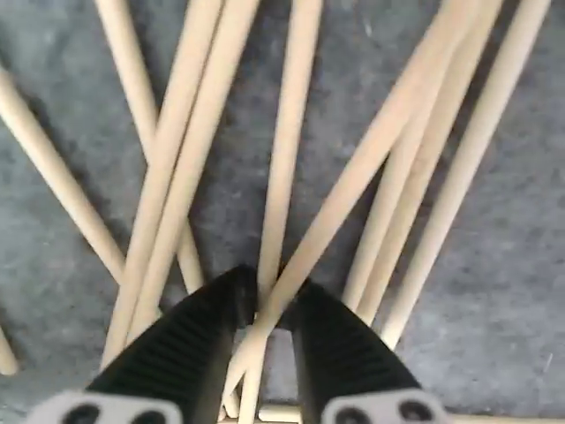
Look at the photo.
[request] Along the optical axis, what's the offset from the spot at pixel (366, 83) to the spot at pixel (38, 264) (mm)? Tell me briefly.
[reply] 29 mm behind.
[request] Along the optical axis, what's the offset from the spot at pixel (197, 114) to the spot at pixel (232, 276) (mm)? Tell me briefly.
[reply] 27 mm behind.
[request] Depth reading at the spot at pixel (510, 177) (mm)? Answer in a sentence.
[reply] It's 92 mm away.
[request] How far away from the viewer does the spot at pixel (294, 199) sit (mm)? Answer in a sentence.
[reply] The spot at pixel (294, 199) sits about 96 mm away.
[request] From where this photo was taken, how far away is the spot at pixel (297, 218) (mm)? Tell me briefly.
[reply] 99 mm.
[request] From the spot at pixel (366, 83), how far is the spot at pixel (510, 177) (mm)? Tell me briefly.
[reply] ~41 mm
